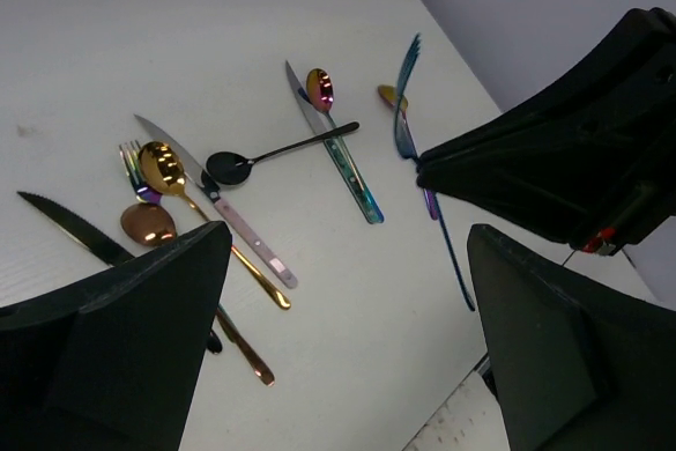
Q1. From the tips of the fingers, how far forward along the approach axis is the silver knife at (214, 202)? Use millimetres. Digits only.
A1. 186

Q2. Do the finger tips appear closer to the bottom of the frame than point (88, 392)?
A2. no

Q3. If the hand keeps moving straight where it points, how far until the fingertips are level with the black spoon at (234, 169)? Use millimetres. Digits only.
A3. 221

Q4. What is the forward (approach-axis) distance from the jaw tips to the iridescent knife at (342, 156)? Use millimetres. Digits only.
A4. 289

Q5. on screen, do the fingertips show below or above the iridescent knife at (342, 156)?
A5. below

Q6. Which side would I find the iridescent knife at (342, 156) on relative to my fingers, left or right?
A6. left

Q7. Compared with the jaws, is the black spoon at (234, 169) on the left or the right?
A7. left

